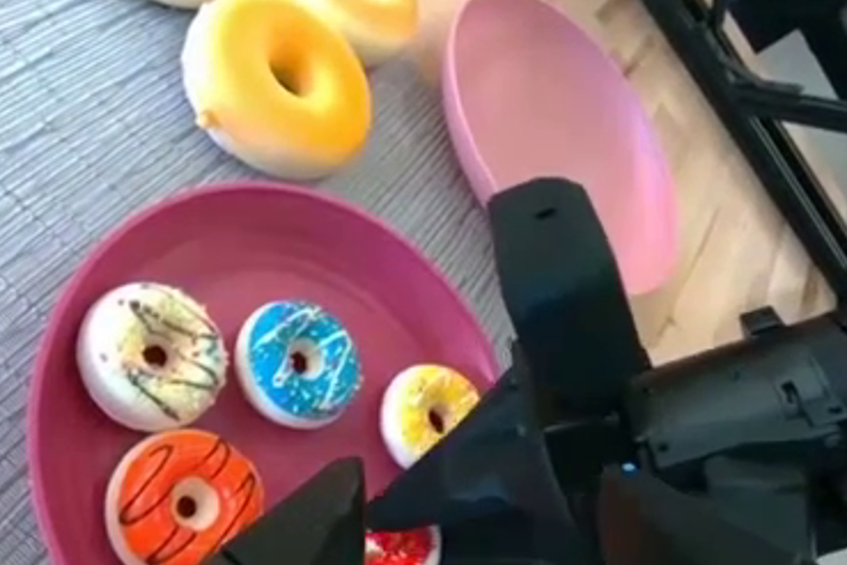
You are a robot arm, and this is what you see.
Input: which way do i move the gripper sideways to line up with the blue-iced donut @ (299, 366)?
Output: Left
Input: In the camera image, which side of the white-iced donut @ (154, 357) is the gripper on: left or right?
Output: Right
